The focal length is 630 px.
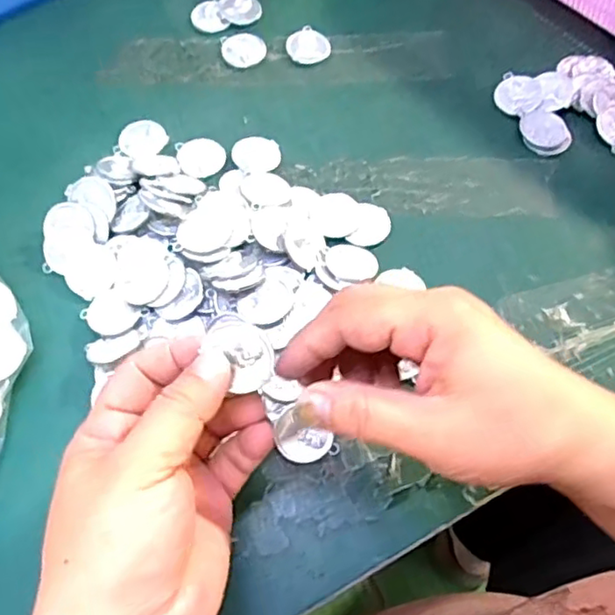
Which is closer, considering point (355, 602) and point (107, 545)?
point (107, 545)

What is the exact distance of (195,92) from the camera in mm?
416

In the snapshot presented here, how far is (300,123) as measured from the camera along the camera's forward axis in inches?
15.91

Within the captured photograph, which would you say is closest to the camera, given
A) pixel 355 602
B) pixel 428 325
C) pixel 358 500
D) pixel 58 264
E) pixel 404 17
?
pixel 428 325

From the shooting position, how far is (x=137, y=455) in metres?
0.209

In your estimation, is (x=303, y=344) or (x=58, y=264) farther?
(x=58, y=264)

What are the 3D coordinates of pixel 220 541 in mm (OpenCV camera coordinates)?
(-34, 90, 241)

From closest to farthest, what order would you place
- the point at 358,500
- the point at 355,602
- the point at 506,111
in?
1. the point at 358,500
2. the point at 506,111
3. the point at 355,602

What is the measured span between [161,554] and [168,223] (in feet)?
0.645

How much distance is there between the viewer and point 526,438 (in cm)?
21.3

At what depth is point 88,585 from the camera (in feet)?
0.640

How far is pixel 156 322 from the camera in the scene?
33.5 centimetres

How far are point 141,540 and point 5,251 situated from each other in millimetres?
226

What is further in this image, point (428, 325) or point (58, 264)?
point (58, 264)

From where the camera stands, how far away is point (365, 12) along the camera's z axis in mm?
448

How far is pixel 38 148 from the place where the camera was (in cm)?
40.4

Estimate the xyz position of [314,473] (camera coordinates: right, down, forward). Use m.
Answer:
(0.004, 0.082, 0.308)

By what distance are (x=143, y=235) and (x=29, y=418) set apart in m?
0.115

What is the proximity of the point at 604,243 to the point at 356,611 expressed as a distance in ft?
2.446

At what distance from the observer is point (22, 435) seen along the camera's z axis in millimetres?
317

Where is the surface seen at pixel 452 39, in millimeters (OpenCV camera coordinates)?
(102, -188, 440)

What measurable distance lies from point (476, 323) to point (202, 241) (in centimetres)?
17.3

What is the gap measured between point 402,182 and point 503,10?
0.579 ft
